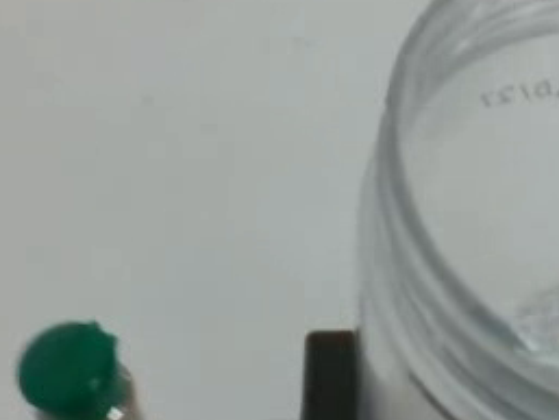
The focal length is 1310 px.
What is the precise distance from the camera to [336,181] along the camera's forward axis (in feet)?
2.122

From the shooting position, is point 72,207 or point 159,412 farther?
point 72,207

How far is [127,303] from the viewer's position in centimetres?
62.1

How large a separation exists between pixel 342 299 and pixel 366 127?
0.343 feet

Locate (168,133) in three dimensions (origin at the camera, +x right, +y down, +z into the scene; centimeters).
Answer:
(-5.7, -3.9, 68.3)

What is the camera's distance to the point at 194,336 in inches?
23.80

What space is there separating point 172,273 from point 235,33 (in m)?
0.158

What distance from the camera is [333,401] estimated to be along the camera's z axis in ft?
0.540

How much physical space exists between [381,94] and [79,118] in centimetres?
16.0

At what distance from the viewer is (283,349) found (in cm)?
59.3

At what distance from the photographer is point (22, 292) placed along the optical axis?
0.636 m

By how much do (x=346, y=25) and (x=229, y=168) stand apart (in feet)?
0.367

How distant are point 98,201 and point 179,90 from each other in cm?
8.0

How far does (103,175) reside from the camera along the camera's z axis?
2.209 ft

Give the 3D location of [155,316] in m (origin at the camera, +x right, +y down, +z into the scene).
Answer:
(-0.058, 0.050, 0.615)

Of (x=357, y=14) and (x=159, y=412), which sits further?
(x=357, y=14)

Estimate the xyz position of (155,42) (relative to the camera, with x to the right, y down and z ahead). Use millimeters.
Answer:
(-68, -92, 727)

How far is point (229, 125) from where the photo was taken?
681 millimetres

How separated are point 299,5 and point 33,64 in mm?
149

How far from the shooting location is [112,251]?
0.643 meters
